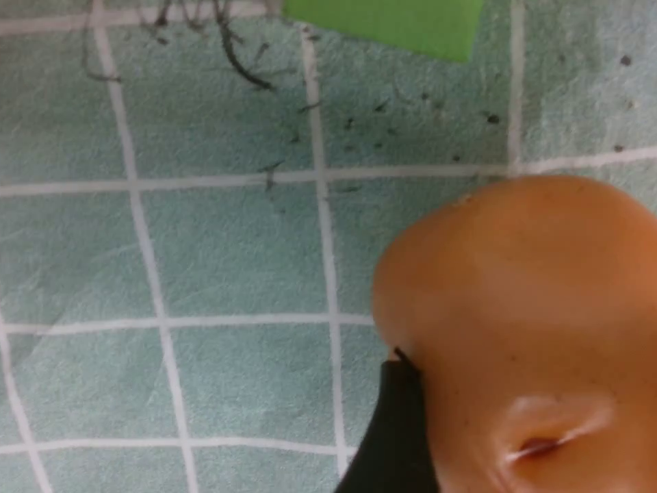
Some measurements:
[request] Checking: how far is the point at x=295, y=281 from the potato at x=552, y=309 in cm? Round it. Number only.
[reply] 7
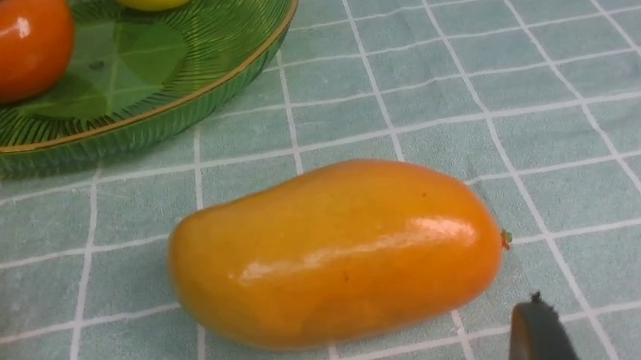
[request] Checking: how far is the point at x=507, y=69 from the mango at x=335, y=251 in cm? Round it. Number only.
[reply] 19
